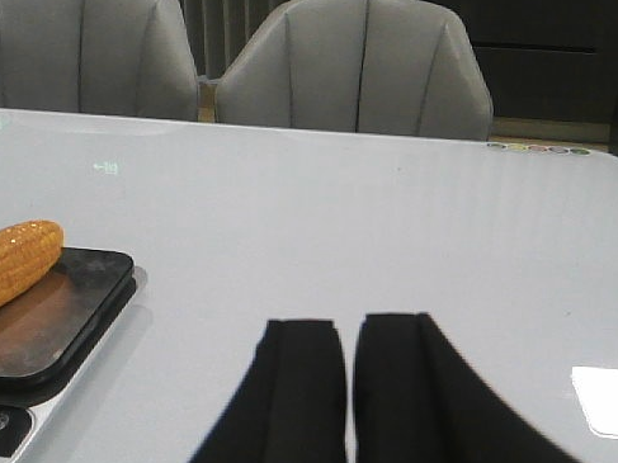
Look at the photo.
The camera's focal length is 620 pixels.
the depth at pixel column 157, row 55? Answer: Approx. 111.0 cm.
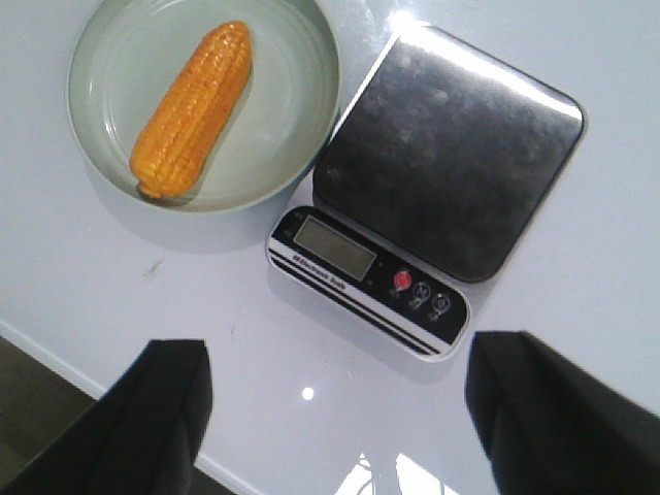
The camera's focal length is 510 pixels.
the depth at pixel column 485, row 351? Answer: Approx. 10.6 cm.
